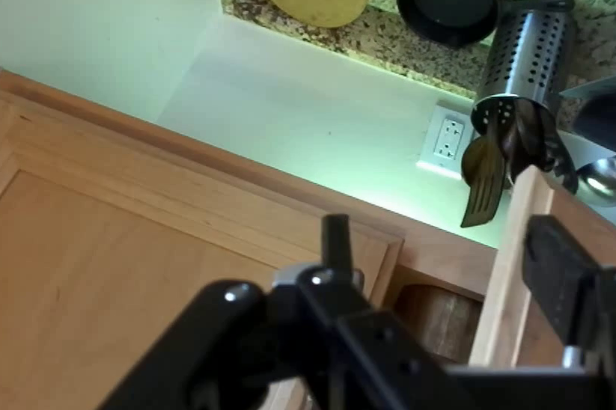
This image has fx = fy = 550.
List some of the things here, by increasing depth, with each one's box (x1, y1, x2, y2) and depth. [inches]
- perforated metal utensil holder: [472, 10, 576, 134]; 30.0 in
- white electrical outlet: [418, 104, 474, 180]; 33.4 in

